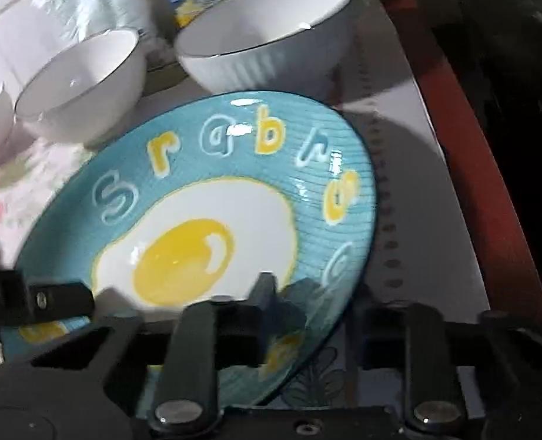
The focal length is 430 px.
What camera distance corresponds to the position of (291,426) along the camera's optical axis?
0.06m

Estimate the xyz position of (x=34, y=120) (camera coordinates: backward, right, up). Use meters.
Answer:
(-0.285, -0.176, 0.070)

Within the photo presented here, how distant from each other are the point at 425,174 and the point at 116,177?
18.2 centimetres

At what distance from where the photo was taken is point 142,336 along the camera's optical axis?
8.8 cm

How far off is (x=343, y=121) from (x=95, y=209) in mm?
161

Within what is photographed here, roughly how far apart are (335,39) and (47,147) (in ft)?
0.98

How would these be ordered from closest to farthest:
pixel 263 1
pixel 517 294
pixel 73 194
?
pixel 517 294 < pixel 73 194 < pixel 263 1

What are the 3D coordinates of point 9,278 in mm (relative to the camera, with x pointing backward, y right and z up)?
(-136, -94, -22)

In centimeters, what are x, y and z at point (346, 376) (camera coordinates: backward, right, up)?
(-15.7, 2.8, -6.0)

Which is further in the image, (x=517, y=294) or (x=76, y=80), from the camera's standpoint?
(x=76, y=80)

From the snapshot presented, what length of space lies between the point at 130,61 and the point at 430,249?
0.25 m

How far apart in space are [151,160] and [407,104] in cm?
15.9

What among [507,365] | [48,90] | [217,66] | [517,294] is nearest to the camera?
[507,365]

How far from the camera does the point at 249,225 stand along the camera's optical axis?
217mm

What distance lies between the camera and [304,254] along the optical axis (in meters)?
0.18

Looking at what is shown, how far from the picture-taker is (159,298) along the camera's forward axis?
208 mm

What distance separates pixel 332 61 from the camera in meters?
0.24

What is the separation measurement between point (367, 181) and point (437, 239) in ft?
0.16

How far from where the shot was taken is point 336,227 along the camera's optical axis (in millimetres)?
168

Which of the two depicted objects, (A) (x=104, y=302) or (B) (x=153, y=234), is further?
(B) (x=153, y=234)

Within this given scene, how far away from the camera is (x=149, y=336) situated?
3.51 inches

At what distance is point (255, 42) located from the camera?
0.31 m

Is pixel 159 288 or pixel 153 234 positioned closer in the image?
pixel 159 288
